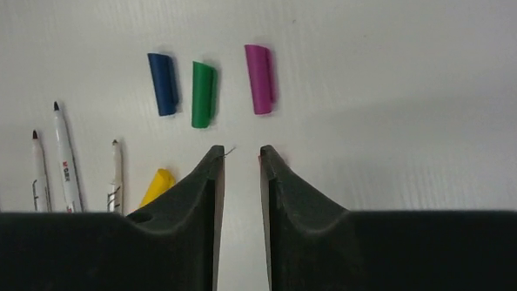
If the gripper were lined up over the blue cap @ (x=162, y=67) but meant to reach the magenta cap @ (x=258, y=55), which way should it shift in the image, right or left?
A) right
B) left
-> A
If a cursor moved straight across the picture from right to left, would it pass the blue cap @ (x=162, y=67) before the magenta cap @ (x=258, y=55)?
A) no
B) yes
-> A
